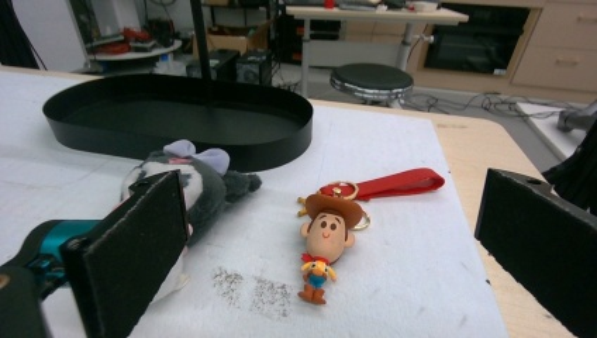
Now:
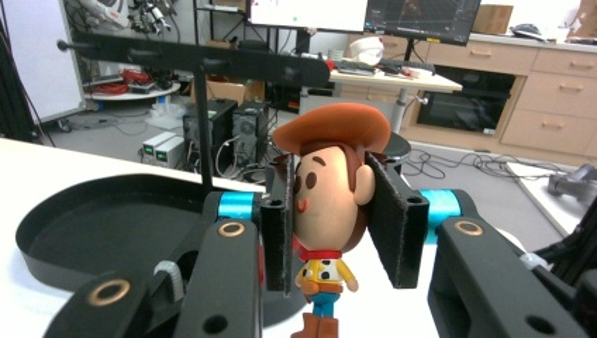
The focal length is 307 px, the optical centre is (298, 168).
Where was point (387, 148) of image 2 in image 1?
[388, 81]
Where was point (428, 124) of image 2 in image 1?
[436, 68]
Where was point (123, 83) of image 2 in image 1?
[124, 42]
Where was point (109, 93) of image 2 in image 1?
[111, 53]
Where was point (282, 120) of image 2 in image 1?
[285, 72]
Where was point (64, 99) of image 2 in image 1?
[68, 60]
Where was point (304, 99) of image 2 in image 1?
[307, 44]
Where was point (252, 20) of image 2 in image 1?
out of view
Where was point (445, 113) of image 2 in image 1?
[454, 55]
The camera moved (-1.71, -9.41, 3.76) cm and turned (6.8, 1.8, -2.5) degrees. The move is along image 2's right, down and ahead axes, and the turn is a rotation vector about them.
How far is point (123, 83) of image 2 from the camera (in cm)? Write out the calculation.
In image 1: (124, 42)
Lens distortion: small
With the camera's turn undone = (124, 42) rotated by (-6.8, -1.8, 2.5) degrees = (123, 74)
Shift in y = 74 - 83 = -9 px, too small to triangulate
Depth by eye ≈ 258.3 cm
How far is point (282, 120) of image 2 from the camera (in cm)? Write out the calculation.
In image 1: (285, 72)
Lens distortion: small
With the camera's turn undone = (285, 72) rotated by (-6.8, -1.8, 2.5) degrees = (279, 110)
Shift in y = 110 - 120 = -10 px
Pixels from centre = 110 - 168 = -58 px
Depth = (focal length × move down - pixels from centre × move ahead) / shift = (307 × (-9.41) - (-58) × 3.76) / (-10) = (-2888.87 - (-218.08)) / (-10) = -2670.79 / (-10) = 267.1 cm
